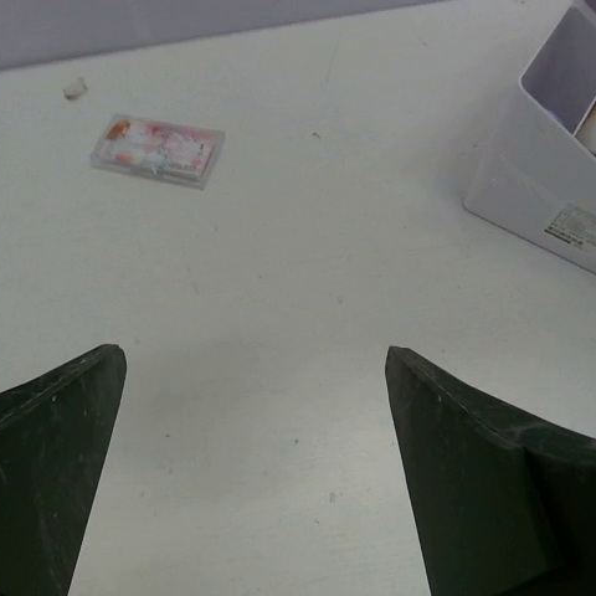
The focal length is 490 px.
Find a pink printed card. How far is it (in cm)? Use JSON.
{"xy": [164, 152], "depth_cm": 47.0}
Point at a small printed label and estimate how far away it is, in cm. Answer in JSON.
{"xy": [592, 235], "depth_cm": 36.5}
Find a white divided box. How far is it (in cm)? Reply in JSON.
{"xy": [540, 185], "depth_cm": 35.8}
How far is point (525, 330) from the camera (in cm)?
37.9
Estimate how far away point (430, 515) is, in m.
0.11
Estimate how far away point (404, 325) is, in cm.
38.7
